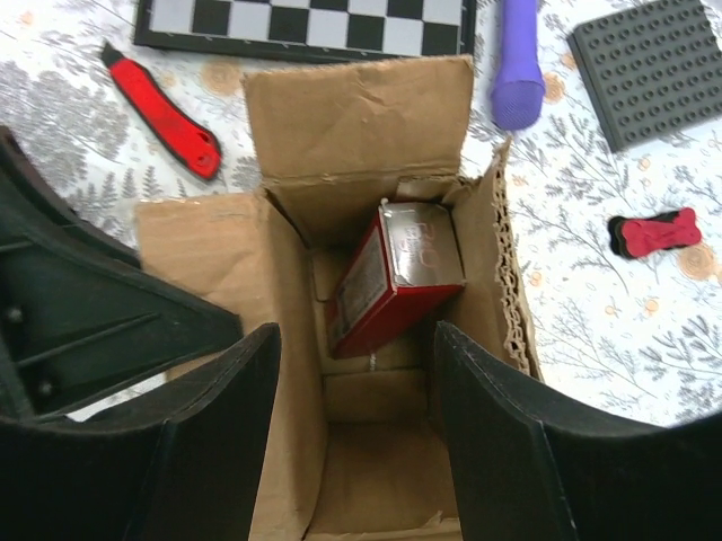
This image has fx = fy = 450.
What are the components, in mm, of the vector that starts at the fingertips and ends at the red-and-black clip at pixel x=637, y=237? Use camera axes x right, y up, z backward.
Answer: (260, 55, -262)
